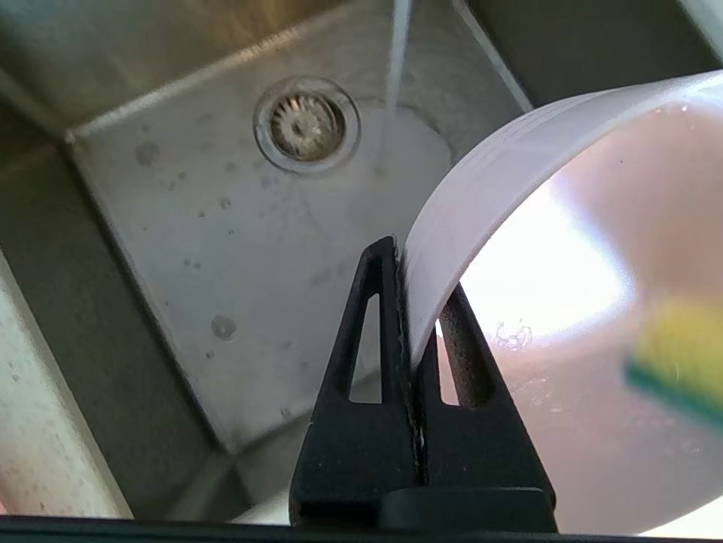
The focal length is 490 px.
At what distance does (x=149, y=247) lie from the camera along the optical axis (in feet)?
1.643

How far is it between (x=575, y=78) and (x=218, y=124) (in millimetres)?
372

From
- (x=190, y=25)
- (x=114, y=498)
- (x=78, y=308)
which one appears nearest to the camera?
(x=114, y=498)

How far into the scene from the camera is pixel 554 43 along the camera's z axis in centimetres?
49.9

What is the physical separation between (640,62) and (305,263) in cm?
35.6

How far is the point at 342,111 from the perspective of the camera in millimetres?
551

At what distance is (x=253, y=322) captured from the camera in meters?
0.501

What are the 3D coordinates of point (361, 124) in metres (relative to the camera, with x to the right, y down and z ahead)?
(0.000, -0.165, 0.551)

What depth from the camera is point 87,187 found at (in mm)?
500

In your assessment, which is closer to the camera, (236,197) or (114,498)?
(114,498)

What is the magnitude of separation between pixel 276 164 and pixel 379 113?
0.130 metres

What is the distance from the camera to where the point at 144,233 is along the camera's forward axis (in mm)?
503

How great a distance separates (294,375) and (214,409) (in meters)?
0.085

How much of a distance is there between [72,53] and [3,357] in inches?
11.82

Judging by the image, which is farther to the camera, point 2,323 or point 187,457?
point 187,457

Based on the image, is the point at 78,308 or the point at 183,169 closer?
the point at 78,308

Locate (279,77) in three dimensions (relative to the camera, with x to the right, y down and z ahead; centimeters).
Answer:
(-9.3, -21.8, 55.0)

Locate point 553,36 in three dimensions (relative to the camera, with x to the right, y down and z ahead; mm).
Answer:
(192, -235, 495)

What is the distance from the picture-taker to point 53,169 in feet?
1.472

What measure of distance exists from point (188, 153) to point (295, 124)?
12.0cm

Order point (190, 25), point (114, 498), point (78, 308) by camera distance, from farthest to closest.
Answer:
point (190, 25)
point (78, 308)
point (114, 498)

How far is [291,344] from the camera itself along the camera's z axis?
0.502 meters

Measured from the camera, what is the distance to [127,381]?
1.206 feet
